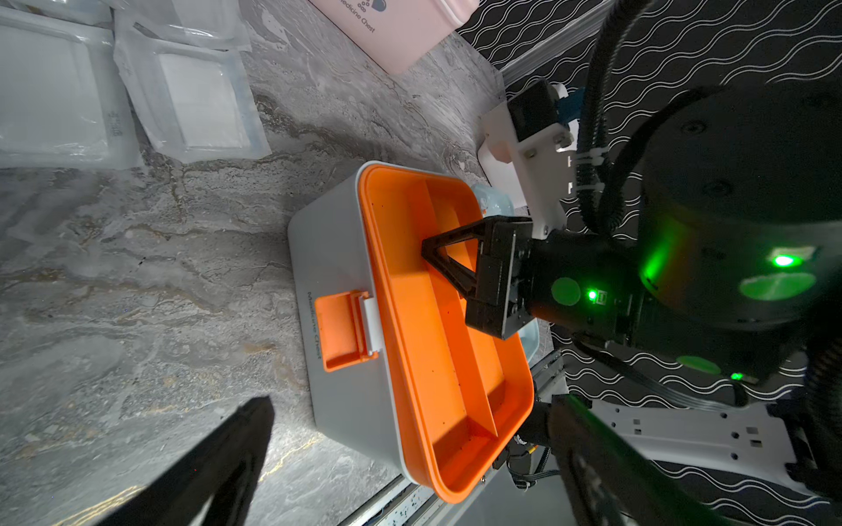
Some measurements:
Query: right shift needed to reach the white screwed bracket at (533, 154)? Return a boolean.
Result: true
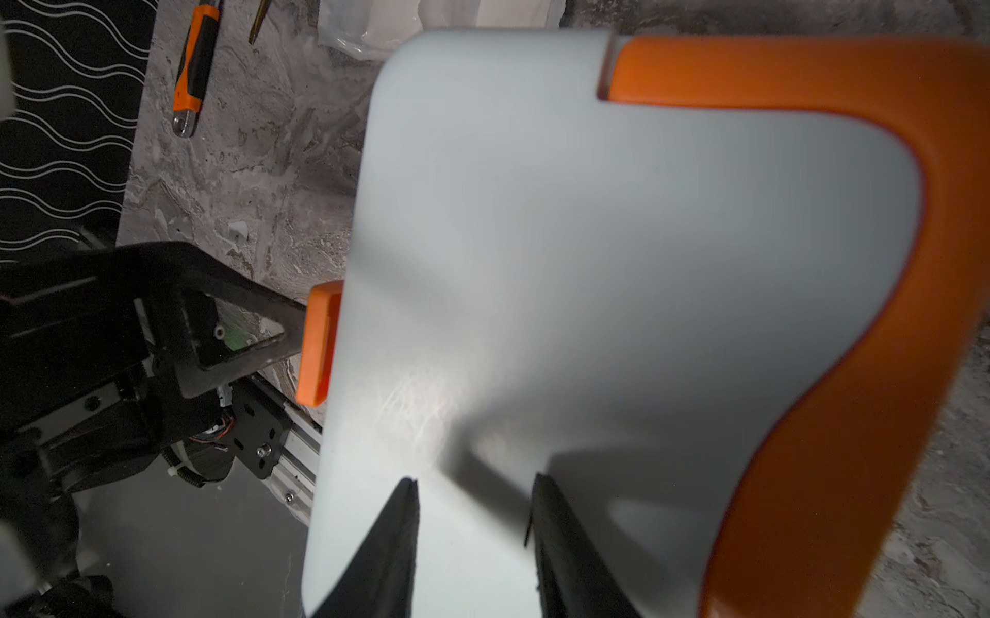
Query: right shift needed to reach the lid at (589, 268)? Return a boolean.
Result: true
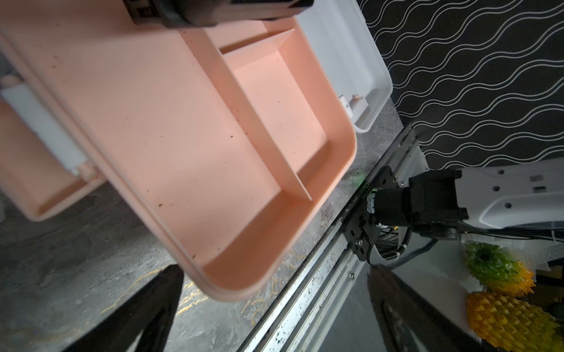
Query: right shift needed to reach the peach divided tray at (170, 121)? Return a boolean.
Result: false
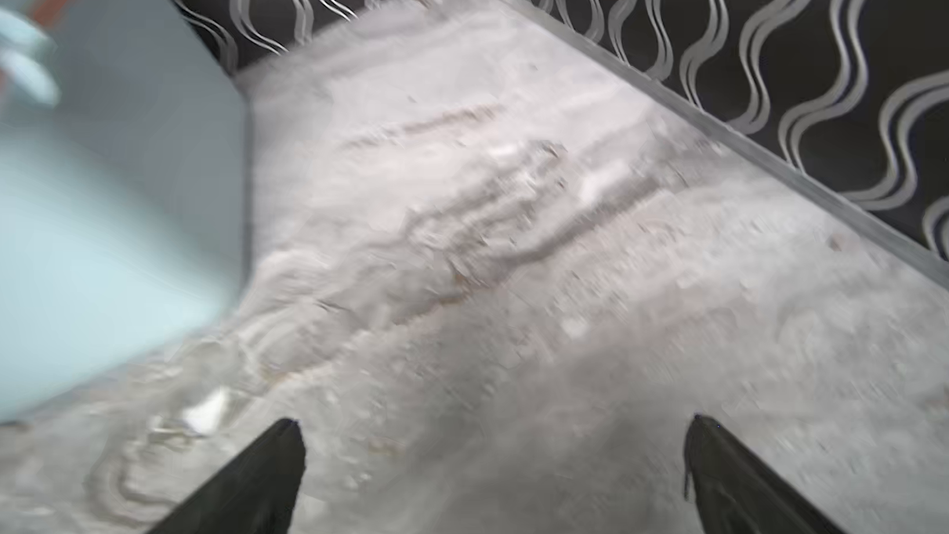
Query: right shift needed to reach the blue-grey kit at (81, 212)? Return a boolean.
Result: false
